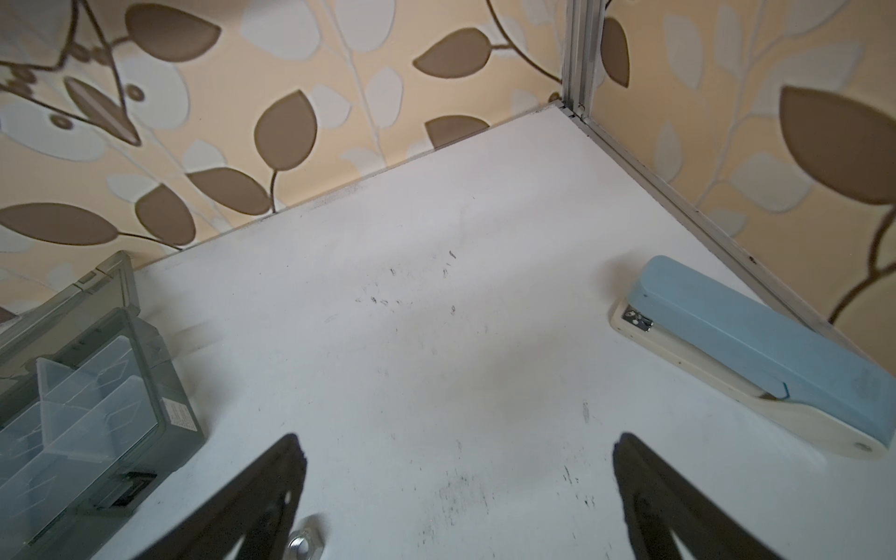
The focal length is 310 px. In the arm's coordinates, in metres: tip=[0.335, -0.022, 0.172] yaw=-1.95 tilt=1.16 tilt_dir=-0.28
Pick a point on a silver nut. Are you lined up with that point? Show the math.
Silver nut: at (303, 543)
Going straight down, the gripper lands at: (509, 507)
Gap right in the image ≈ -0.152 m
Gap up in the image ≈ -0.019 m
Image right, in the arm's axes = (cos(yaw), sin(yaw)) = (cos(-1.95), sin(-1.95)) = (-0.370, -0.929)
Image up, in the arm's axes = (-sin(yaw), cos(yaw)) = (0.929, -0.370)
Move = gap right × image right + gap up × image up = -0.152 × (-0.370, -0.929) + (-0.019) × (0.929, -0.370) = (0.039, 0.148) m
Target = tip + move = (0.335, -0.022) + (0.039, 0.148) = (0.374, 0.126) m
Length of the move = √(0.039² + 0.148²) = 0.153 m
Lined up (within 0.02 m)? 0.153 ≥ 0.02, so no
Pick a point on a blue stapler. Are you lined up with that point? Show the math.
Blue stapler: at (776, 366)
Going straight down, the gripper lands at: (509, 507)
Gap right in the image ≈ 0.170 m
Gap up in the image ≈ 0.059 m
Image right, in the arm's axes = (cos(yaw), sin(yaw)) = (cos(-1.95), sin(-1.95)) = (-0.370, -0.929)
Image up, in the arm's axes = (-sin(yaw), cos(yaw)) = (0.929, -0.370)
Move = gap right × image right + gap up × image up = 0.170 × (-0.370, -0.929) + 0.059 × (0.929, -0.370) = (-0.008, -0.180) m
Target = tip + move = (0.335, -0.022) + (-0.008, -0.180) = (0.327, -0.202) m
Length of the move = √((-0.008)² + (-0.180)²) = 0.180 m
Lined up (within 0.02 m)? 0.180 ≥ 0.02, so no
